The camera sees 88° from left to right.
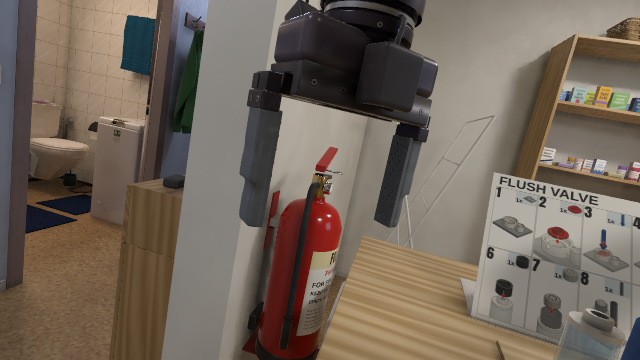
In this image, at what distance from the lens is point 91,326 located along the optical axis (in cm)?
155.0

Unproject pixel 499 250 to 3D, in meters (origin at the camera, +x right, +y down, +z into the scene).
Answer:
(0.351, 0.138, 0.654)

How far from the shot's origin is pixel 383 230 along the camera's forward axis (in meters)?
2.47

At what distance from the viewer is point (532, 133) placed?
2.08 m

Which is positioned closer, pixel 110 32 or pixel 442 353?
pixel 442 353

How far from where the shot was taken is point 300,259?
692mm

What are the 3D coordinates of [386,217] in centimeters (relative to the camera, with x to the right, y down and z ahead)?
(5.5, 3.1, 27.8)

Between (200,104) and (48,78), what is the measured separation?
146.45 inches

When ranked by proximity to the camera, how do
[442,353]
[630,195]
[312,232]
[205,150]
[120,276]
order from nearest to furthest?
[442,353] → [205,150] → [312,232] → [120,276] → [630,195]

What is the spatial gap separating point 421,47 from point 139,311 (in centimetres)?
218.4

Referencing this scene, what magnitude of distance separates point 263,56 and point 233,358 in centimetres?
65.7

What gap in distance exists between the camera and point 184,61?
2.59m

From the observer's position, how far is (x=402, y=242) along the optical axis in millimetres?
2450

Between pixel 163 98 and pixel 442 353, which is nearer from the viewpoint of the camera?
pixel 442 353

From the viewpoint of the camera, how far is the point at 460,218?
7.669 feet

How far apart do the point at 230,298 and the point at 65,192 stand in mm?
3442

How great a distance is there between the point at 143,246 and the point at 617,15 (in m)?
2.77

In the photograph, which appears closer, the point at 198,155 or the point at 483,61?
the point at 198,155

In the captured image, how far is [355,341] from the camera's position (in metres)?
0.48

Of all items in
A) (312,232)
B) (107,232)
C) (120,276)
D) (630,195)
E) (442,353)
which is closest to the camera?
(442,353)

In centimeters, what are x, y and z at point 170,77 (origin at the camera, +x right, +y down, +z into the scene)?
(-110.5, -75.8, 247.4)

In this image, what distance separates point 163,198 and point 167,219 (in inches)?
2.38

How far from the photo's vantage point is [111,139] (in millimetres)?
2605
